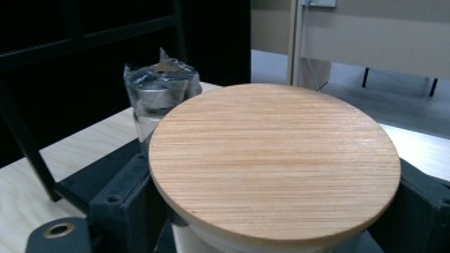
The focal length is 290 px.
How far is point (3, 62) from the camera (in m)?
0.216
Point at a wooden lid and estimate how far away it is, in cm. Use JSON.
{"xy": [274, 163], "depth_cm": 6.3}
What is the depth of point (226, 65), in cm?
135.7
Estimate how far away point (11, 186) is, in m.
0.308
